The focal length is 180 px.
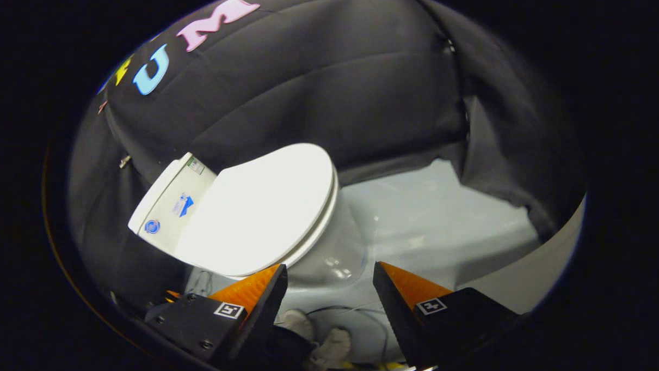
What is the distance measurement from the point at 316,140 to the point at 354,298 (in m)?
0.64

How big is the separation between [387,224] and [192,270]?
4.711 ft

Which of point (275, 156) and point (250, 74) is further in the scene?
point (250, 74)

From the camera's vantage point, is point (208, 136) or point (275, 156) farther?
point (208, 136)

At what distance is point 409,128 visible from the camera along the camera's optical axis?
601 mm

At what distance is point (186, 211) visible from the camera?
436mm

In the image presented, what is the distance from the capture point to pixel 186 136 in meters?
0.64

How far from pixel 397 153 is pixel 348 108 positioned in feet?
0.97

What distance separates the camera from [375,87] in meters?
0.49

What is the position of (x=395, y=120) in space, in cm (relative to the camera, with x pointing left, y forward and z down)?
(-24.1, 58.3, -27.4)

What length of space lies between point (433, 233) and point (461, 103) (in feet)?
1.84

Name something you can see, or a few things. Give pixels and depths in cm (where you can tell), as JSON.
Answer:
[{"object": "tank", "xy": [168, 205]}, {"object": "pale grey floor", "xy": [440, 219], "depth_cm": 49.9}]

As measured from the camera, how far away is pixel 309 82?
19.71 inches

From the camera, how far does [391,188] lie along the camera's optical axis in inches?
26.51

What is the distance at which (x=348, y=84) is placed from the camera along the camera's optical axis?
1.629 ft

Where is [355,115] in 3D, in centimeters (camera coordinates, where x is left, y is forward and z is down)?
(-9.0, 58.8, -28.5)

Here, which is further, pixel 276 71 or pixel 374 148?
pixel 374 148

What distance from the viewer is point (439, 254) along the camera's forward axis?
42.5 cm
